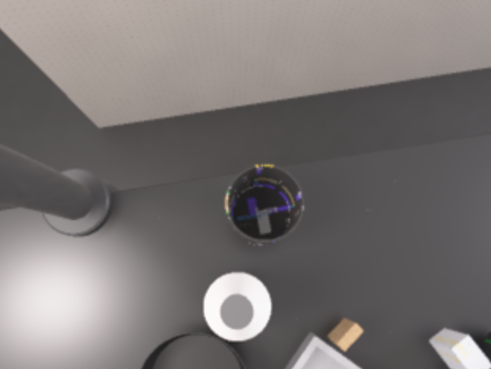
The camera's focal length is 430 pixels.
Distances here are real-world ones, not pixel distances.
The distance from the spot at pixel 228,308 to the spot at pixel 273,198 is 23.7 cm.
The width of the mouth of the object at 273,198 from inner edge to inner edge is 8.3 cm.
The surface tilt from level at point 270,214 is 0 deg.
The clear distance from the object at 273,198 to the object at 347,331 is 13.1 cm.
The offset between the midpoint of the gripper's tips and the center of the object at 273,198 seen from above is 11.4 cm.
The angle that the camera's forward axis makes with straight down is 11 deg.
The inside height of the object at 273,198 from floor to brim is 9.9 cm.
